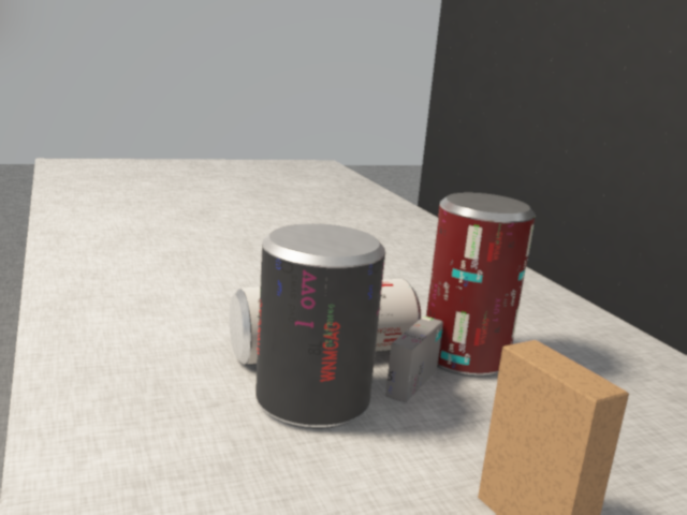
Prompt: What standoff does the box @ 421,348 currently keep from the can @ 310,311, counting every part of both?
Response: approximately 1.2 cm

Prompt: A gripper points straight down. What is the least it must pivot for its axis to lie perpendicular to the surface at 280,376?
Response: approximately 90 deg

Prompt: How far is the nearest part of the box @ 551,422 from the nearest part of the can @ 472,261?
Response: approximately 12.2 cm

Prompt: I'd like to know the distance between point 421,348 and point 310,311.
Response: approximately 10.2 cm

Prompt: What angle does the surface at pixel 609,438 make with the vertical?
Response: approximately 0 deg

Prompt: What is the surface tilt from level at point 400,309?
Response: approximately 59 deg

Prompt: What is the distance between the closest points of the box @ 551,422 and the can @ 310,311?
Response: approximately 9.0 cm

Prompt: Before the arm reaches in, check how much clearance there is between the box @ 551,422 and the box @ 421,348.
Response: approximately 9.5 cm

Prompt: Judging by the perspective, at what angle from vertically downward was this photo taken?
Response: approximately 72 deg

